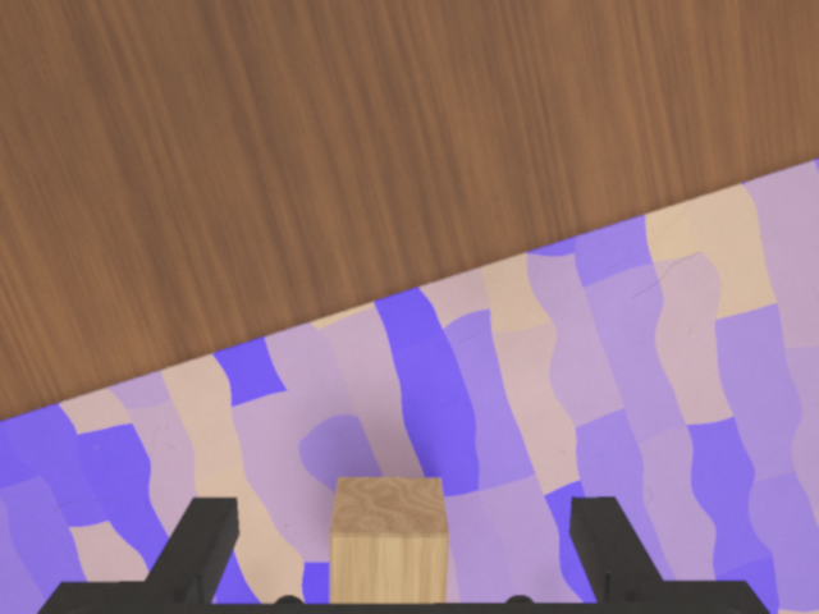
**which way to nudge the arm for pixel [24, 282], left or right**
Left, I think.

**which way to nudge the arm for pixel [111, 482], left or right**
Left, I think.

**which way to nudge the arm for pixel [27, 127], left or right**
Left, I think.

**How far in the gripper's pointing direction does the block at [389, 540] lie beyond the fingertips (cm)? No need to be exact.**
Roughly 1 cm ahead of the tips.

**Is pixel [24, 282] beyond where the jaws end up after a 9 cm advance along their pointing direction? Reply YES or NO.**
NO.

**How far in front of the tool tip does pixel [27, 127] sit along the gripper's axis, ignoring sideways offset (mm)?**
Roughly 42 mm.

